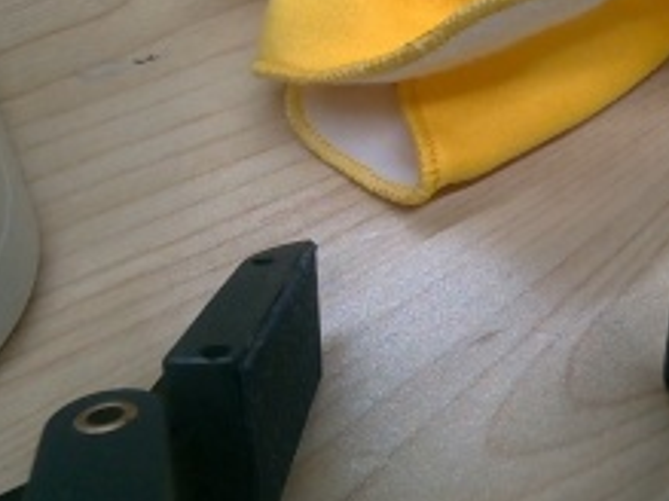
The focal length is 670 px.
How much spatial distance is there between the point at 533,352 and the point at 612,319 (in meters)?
0.01

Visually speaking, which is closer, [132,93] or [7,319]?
[7,319]

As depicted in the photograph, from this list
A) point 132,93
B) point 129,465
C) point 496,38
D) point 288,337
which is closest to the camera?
point 129,465

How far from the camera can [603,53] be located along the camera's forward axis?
0.12m

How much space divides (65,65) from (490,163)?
0.314ft

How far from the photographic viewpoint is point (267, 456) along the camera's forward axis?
0.239 ft

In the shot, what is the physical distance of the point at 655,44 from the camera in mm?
125

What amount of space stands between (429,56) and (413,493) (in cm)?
6.8

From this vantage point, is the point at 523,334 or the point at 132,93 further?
the point at 132,93

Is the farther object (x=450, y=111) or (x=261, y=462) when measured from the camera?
(x=450, y=111)

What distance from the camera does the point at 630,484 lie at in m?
0.09

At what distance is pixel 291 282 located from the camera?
0.277 ft

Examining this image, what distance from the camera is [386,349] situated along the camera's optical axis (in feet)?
0.36

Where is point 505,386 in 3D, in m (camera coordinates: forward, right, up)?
(0.103, 0.027, -0.022)

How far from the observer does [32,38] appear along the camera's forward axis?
6.26 inches

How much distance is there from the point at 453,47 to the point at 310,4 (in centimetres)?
3.3

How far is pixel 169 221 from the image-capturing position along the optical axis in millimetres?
129

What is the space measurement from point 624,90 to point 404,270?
0.193ft

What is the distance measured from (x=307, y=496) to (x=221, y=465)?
3.3cm

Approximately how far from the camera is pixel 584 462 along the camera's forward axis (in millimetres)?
96

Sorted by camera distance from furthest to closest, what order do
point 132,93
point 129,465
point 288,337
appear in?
point 132,93
point 288,337
point 129,465

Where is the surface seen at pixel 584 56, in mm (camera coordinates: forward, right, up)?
(121, 48, 37)

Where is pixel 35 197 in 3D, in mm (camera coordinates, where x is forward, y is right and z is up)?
(136, -56, 10)
